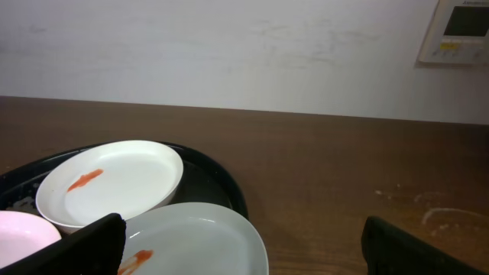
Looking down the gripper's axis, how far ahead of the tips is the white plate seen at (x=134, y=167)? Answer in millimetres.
Still 270 millimetres.
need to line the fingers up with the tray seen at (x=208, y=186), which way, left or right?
I'd say left.
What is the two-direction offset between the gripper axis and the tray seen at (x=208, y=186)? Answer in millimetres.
The in-plane displacement from the gripper axis to the tray seen at (x=208, y=186) amounts to 52 millimetres to the left and 148 millimetres down.
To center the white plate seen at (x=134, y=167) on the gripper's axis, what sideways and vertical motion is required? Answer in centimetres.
It's 17.6 centimetres to the left and 14.0 centimetres down.
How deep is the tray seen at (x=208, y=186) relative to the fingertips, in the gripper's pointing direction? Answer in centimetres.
Still 23.2 centimetres.
